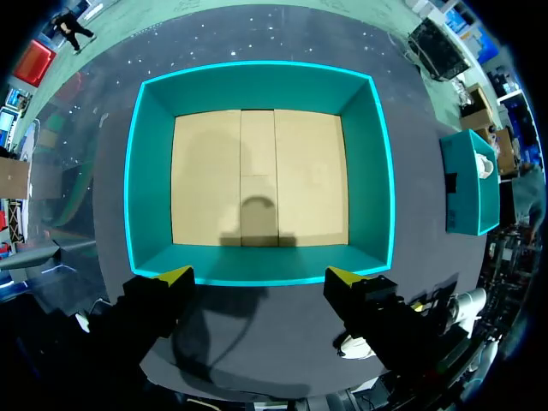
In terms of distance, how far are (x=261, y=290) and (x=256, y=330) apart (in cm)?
11.5

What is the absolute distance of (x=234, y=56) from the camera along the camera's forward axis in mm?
325

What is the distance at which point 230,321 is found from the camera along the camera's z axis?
34.0 centimetres

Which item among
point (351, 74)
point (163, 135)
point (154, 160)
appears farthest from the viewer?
point (163, 135)

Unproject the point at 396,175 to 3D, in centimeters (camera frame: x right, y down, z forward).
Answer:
(30.6, -7.0, 34.7)

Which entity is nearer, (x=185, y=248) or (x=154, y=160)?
(x=154, y=160)

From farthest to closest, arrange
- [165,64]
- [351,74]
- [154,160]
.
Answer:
[165,64]
[154,160]
[351,74]

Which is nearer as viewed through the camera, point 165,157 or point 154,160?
point 154,160

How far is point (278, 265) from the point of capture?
24.4 centimetres

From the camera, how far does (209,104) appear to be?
299mm

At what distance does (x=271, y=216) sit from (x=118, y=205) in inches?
14.34

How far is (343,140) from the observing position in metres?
0.339

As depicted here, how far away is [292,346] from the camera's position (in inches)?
13.64

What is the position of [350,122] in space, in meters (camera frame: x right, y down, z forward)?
(0.160, -0.159, 0.297)

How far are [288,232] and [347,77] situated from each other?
0.959 feet

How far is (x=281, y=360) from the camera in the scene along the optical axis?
0.346 m

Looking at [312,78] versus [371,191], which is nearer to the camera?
[312,78]

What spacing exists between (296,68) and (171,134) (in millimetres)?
271

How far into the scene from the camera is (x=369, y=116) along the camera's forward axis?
0.232 metres

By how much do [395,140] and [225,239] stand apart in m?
0.452

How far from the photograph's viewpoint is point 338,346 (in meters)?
0.351

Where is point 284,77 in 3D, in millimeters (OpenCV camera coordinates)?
(26, -196, 229)

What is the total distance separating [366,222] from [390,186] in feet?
0.293
